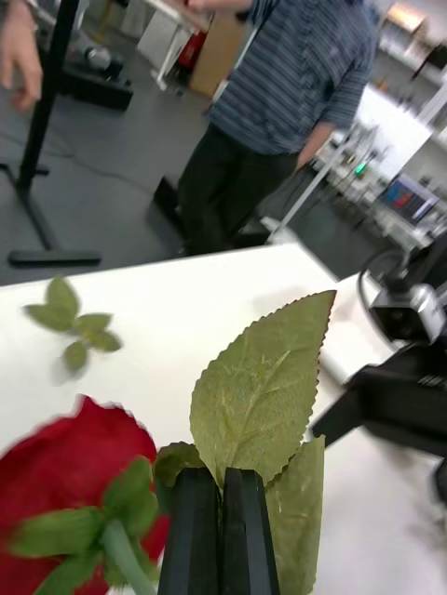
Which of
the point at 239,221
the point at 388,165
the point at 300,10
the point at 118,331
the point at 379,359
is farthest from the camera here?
the point at 388,165

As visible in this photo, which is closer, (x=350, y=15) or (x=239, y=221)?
(x=350, y=15)

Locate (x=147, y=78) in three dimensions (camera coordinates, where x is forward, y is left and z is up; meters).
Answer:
(4.719, 0.962, 2.867)

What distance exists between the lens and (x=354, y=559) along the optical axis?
445 millimetres

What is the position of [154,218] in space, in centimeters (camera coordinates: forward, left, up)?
(233.0, 42.9, 50.4)

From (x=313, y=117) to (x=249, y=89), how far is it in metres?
0.272

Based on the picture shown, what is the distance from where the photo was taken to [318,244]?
3472mm

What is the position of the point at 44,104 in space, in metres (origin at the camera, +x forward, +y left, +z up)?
(1.584, 0.776, 0.850)

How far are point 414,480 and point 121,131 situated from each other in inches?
125.67

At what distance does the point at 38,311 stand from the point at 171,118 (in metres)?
4.135

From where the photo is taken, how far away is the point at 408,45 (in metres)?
4.477

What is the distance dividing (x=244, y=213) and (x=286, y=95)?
569mm

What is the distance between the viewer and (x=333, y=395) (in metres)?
0.663

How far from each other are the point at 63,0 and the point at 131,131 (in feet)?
6.062

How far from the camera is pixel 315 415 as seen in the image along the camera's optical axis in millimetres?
595

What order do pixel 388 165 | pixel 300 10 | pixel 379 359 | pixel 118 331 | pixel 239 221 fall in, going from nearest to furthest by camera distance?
pixel 118 331 → pixel 379 359 → pixel 300 10 → pixel 239 221 → pixel 388 165

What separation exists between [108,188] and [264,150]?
3.975ft

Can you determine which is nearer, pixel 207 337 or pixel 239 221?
pixel 207 337

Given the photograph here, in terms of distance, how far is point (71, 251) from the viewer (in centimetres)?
169.2

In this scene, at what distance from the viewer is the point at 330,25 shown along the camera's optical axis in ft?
4.032

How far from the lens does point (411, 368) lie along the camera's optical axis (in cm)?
30.1

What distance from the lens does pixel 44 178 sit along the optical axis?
2.016 metres
